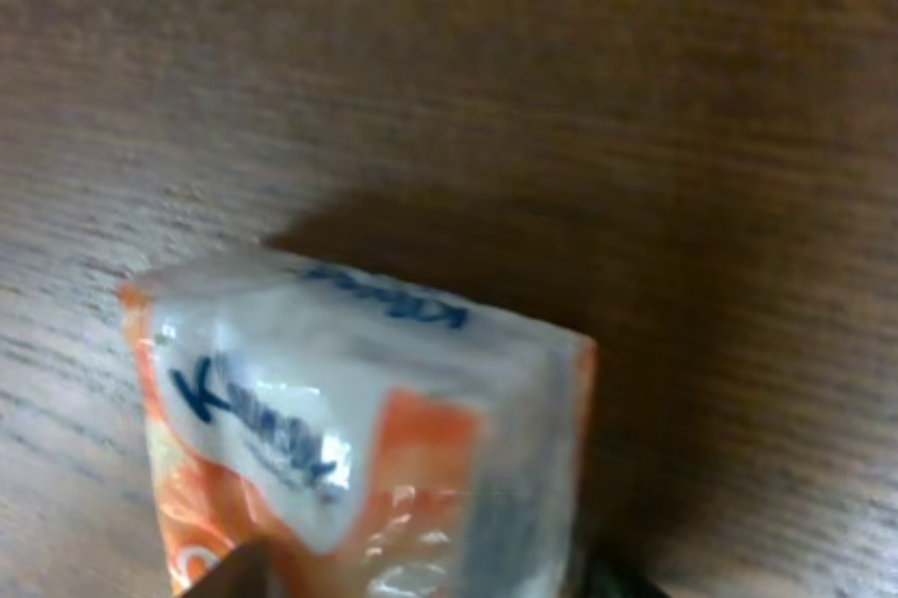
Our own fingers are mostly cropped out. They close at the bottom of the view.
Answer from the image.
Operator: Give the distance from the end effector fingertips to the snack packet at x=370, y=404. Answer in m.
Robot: 0.037 m
